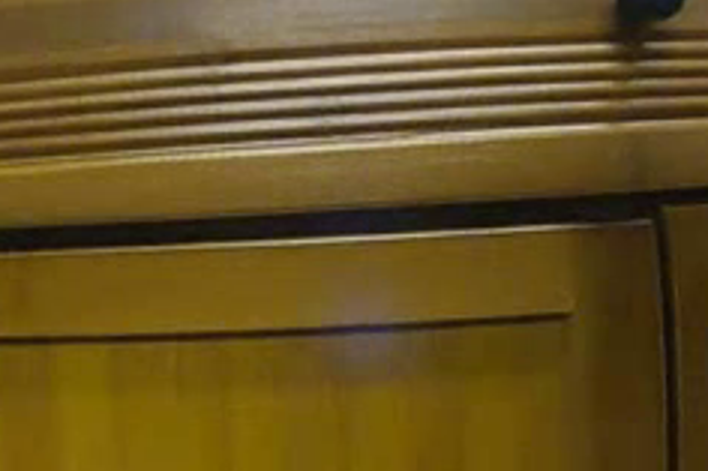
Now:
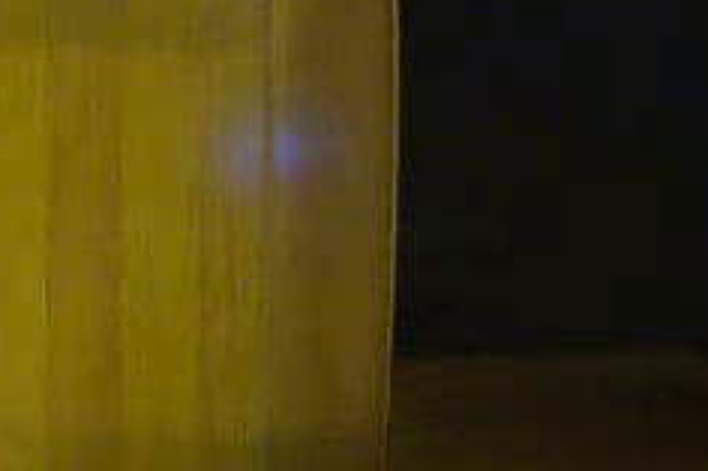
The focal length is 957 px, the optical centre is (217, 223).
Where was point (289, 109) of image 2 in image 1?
[588, 417]
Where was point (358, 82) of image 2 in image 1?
[636, 391]
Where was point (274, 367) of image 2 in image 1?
out of view
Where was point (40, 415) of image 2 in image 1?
out of view
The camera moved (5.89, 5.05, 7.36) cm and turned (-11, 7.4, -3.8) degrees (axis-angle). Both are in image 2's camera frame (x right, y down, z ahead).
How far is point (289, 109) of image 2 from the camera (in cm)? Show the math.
Match in image 1: (588, 417)
Lens distortion: too large to triangulate
Depth by eye ≈ 22.8 cm
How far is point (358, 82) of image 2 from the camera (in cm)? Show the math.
Match in image 1: (636, 391)
Lens distortion: too large to triangulate
Depth by eye ≈ 22.8 cm
